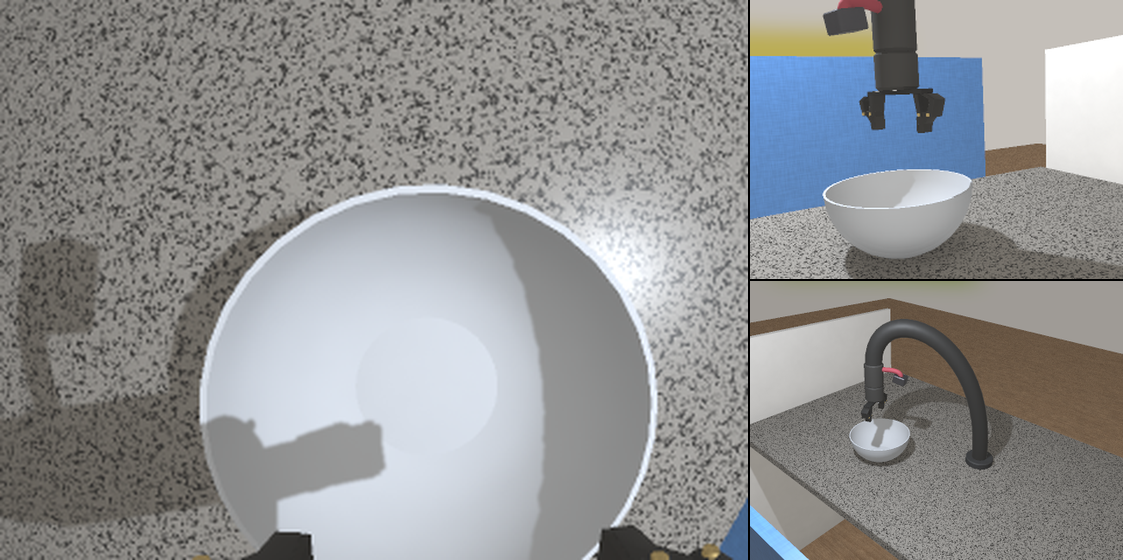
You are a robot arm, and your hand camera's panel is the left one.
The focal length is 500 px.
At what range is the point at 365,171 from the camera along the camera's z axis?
264 millimetres

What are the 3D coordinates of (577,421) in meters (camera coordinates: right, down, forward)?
(0.102, 0.069, 0.226)

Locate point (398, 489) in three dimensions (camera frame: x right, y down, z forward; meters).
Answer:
(0.012, 0.114, 0.254)

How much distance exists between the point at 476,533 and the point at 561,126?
22.6cm

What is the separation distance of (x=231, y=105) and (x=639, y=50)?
0.24 m

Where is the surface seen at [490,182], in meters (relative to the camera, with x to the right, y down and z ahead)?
(0.062, -0.054, 0.259)

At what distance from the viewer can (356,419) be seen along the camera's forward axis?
0.861 feet

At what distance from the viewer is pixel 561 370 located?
0.23 meters

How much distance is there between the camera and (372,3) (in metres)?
0.26

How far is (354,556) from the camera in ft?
0.72

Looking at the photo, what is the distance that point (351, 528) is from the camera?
0.23 meters

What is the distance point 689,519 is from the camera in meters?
0.25

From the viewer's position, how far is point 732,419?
0.815 feet

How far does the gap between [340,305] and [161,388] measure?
0.414 feet

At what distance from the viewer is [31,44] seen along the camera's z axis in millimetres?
282

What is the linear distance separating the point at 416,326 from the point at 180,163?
167 mm
